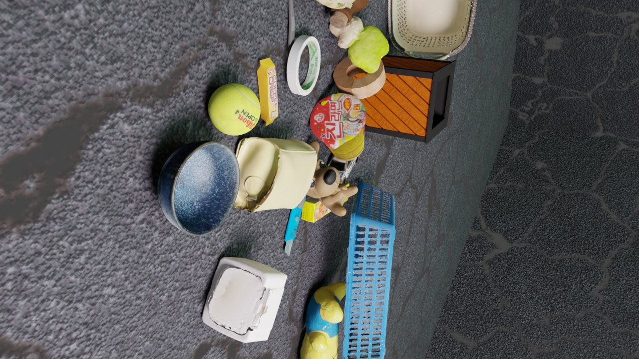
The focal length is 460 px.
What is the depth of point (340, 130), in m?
0.801
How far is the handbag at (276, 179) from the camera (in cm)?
68.5
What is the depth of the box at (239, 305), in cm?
65.5
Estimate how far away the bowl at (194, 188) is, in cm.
54.6
